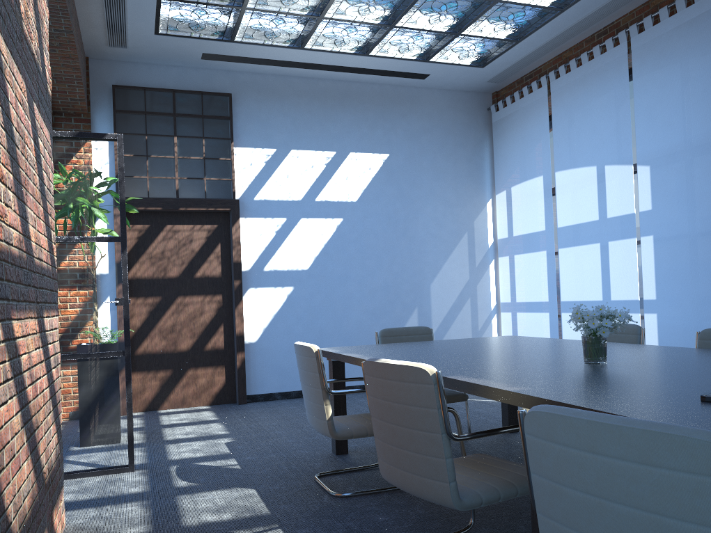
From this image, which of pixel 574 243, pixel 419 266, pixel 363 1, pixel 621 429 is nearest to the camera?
pixel 621 429

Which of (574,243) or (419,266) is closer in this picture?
(574,243)

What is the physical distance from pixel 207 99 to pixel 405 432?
5.90 meters

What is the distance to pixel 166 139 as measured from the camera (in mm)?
7182

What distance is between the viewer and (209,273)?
7345mm

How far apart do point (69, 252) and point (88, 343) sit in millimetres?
660

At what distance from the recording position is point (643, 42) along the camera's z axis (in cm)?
608

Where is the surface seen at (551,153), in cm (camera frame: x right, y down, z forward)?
(261, -151, 830)

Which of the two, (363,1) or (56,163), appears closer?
(56,163)

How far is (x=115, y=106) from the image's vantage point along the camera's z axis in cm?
700

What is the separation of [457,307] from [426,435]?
6093mm

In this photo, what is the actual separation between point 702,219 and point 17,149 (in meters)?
5.32

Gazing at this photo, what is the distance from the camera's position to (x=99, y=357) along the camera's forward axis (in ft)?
14.4

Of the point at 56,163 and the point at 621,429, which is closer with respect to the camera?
the point at 621,429

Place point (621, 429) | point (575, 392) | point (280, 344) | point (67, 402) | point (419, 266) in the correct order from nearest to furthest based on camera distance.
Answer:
point (621, 429)
point (575, 392)
point (67, 402)
point (280, 344)
point (419, 266)

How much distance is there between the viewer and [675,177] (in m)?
5.72

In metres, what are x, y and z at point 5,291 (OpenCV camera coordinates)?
(-1.17, 0.09, 2.06)

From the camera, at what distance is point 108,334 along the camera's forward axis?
14.6 feet

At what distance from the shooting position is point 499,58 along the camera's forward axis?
7.50 m

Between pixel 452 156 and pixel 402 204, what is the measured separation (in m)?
1.02

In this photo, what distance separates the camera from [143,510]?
3549mm

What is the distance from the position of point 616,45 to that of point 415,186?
9.41 feet

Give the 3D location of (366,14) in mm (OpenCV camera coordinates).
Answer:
(111, -2506, 6238)
